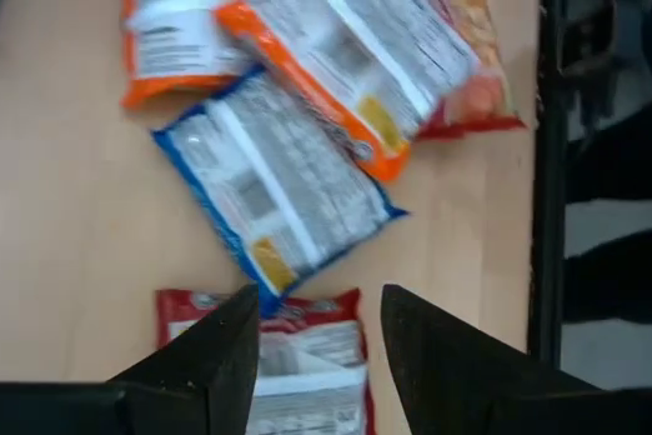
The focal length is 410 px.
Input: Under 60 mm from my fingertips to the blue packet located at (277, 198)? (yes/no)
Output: No.
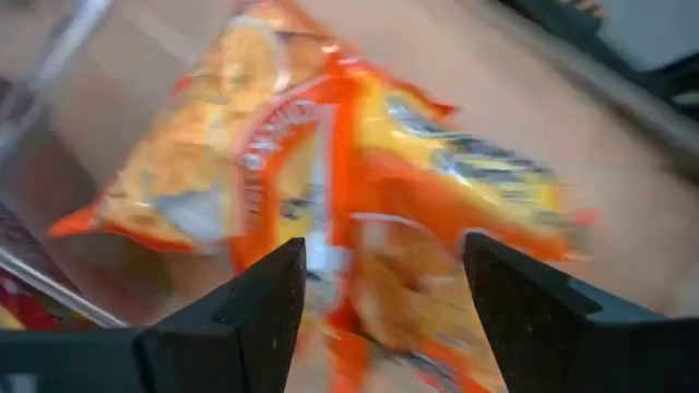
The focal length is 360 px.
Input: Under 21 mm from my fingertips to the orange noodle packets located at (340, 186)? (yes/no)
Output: No.
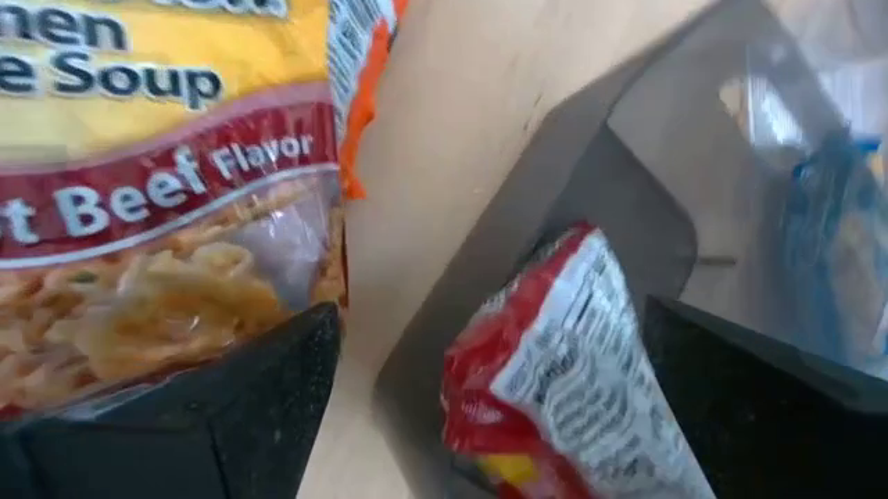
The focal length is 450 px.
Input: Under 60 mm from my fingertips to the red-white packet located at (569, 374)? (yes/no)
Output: Yes.
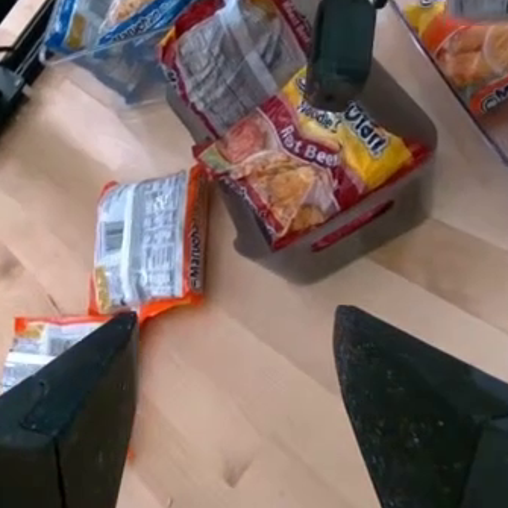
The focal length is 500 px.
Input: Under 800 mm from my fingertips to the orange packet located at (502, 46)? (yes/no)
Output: Yes.
